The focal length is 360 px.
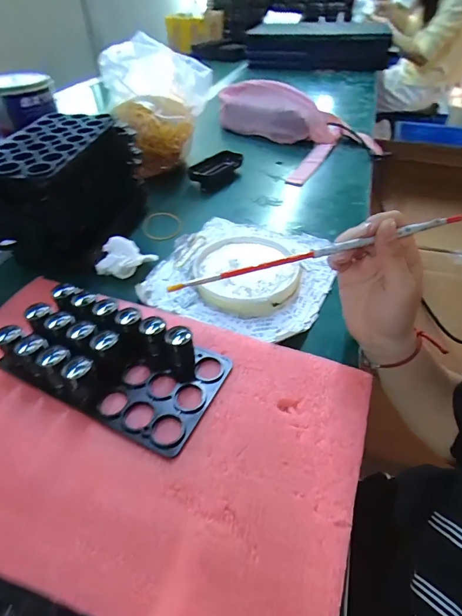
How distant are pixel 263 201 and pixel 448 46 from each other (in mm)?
1390

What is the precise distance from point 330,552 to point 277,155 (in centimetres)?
65.1

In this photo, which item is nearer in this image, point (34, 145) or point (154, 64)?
point (34, 145)

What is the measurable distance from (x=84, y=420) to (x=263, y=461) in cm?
14.4

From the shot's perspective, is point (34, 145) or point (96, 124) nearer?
point (34, 145)

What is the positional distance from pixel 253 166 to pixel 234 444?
52.6 centimetres

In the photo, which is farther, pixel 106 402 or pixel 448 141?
pixel 448 141

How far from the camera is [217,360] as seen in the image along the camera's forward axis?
325mm

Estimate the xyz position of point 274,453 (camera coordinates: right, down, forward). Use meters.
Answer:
(0.032, 0.107, 0.263)

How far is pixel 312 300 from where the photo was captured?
39.2cm

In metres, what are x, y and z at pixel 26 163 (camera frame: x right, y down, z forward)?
(-0.201, -0.143, 0.354)

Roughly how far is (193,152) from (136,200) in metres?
0.272

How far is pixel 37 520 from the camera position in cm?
23.3

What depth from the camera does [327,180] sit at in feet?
2.025

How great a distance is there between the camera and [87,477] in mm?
255

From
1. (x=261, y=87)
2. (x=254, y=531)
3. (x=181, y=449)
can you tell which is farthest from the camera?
(x=261, y=87)

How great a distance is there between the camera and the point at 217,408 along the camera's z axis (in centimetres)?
29.2

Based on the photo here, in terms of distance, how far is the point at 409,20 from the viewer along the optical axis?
1.698 meters

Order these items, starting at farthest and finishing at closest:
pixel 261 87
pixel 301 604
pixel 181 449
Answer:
pixel 261 87, pixel 181 449, pixel 301 604

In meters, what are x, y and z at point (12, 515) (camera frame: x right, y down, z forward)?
(-0.142, 0.135, 0.234)

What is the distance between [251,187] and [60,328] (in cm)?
40.4

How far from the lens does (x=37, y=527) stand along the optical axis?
0.751 ft

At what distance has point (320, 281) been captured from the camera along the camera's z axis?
0.412m
